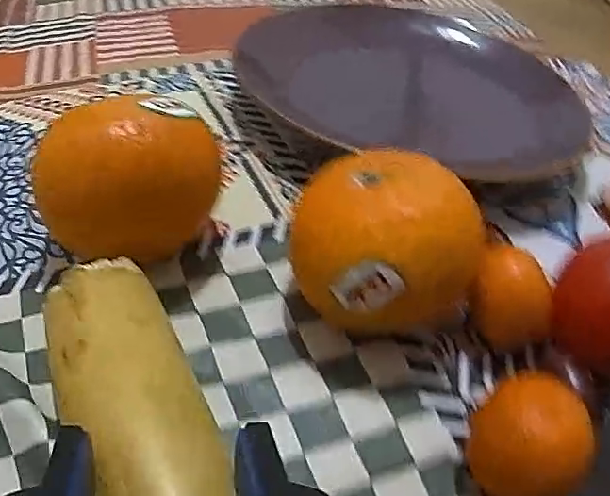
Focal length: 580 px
Tell me the distance from the camera to the spot at (427, 203). Answer in a sentence.

The depth is 168 mm.

how much behind the spot at (233, 287) is the spot at (335, 7)
Tell me briefly.

Approximately 156 mm.

In this picture, how far from the camera is the spot at (463, 410)? Tell me briefly.

Roughly 176 mm.

Please verify whether the lens is less than 500 mm from the spot at (234, 253). Return a boolean.

True

Quick one: depth of the spot at (117, 110)? Answer in a sentence.

Its depth is about 179 mm.

How far back from the lens is the spot at (107, 204)? Answer in a sentence.

It's 172 mm away.

